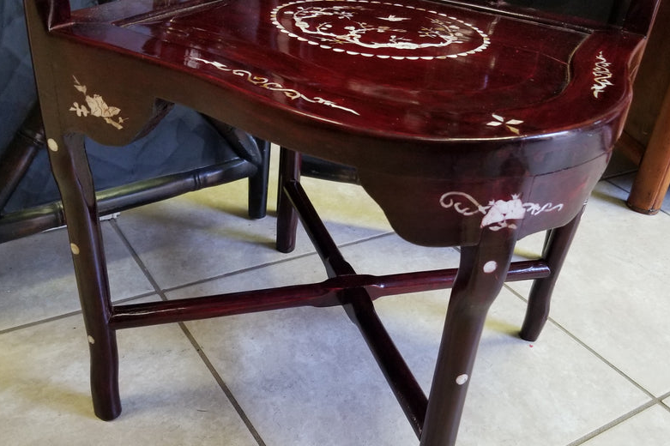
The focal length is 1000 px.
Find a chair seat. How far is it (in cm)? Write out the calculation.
Position in the image: (383, 87)
Edges: (58, 31), (616, 132)
Size in pixels = √((616 - 58)² + (132 - 31)²) = 567 px
Actual size ≈ 53.1 cm
Distance = focal length · actual size / size in pixels = 1000 · 53.1 / 567 = 93.7 cm
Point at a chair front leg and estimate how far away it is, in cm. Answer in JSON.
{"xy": [456, 374], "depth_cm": 98.5}
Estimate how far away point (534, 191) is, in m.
0.876
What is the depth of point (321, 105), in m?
0.865
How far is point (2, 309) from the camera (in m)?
1.402
